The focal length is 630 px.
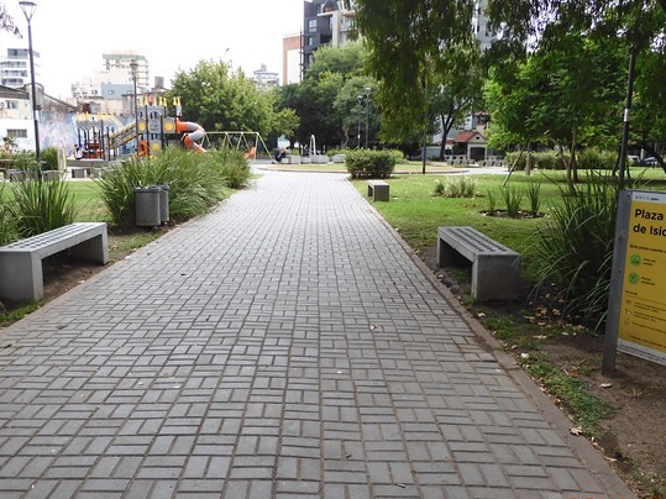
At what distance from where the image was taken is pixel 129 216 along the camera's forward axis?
12028 mm

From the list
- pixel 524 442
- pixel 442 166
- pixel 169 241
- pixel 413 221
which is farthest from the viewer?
pixel 442 166

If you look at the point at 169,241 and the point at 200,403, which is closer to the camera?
the point at 200,403

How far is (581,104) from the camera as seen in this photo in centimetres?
1398

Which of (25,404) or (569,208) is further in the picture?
(569,208)

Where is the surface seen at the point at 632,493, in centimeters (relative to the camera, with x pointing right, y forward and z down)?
(146, 312, 119)

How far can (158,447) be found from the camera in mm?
3453

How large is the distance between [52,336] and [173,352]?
123 cm

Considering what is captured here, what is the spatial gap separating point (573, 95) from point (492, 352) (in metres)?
10.3

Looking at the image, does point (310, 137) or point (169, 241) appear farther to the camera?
point (310, 137)

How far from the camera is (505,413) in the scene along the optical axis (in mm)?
4065

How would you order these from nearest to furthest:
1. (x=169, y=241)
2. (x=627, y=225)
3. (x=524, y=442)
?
(x=524, y=442) < (x=627, y=225) < (x=169, y=241)

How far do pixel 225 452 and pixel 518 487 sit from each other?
1.53 meters

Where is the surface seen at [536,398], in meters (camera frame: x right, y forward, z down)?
(1.38, 4.32, 1.01)

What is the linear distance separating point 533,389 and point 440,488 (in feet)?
5.36

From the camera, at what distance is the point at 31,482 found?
122 inches

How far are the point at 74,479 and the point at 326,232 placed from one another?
30.3 feet

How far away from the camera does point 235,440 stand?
356 centimetres

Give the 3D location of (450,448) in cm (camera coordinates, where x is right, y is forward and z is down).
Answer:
(66, 354, 112)

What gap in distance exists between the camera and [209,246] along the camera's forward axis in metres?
10.3

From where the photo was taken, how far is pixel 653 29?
1127 centimetres

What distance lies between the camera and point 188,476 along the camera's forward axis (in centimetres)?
317

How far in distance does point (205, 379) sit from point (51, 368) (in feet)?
4.02
